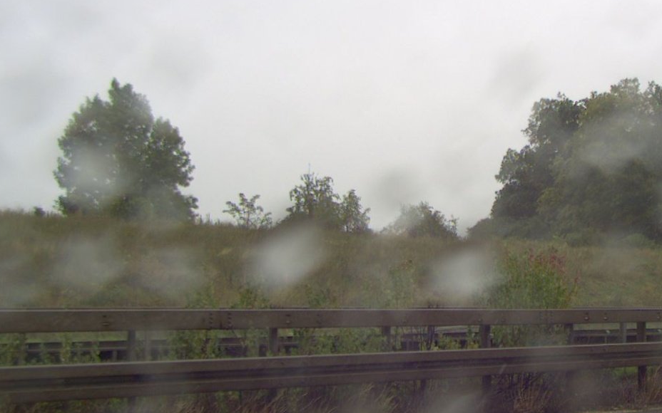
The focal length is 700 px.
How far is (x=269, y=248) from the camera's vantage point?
37630 mm

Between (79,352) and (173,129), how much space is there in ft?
158

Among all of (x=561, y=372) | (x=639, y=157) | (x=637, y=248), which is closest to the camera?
(x=561, y=372)

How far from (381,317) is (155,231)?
102 ft

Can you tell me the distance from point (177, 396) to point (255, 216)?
3434 centimetres

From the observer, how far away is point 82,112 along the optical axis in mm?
50085

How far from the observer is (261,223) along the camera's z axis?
4099cm

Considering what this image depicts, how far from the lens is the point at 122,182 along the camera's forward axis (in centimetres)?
4828

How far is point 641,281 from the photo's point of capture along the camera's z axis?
44.2 m

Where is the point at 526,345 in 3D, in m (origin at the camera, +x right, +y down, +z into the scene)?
(2.31, 1.58, 7.99)

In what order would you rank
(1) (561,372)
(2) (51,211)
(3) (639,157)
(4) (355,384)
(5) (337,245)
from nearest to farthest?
1. (4) (355,384)
2. (1) (561,372)
3. (2) (51,211)
4. (5) (337,245)
5. (3) (639,157)

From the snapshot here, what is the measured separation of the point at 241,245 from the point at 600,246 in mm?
27856

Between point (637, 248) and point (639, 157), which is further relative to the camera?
point (639, 157)

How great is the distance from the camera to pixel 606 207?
234ft

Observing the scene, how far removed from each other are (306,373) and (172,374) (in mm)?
1259

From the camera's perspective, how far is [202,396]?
725 cm

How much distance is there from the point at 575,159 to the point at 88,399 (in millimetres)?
71832

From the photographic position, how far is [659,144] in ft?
218

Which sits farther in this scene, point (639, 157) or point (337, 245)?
point (639, 157)

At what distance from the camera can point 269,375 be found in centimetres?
672

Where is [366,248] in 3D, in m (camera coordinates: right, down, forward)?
(2.10, 2.34, 40.29)

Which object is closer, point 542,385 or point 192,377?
point 192,377

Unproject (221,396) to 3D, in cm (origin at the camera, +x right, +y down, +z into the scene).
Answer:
(-111, 188, 727)
